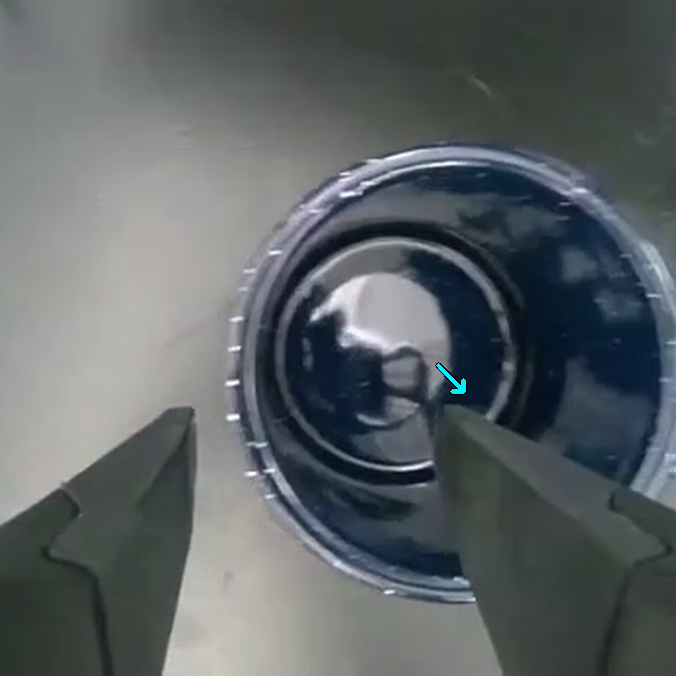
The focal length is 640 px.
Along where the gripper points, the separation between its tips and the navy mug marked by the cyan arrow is 0.093 m.
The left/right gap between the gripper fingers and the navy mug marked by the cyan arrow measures 0.056 m right.
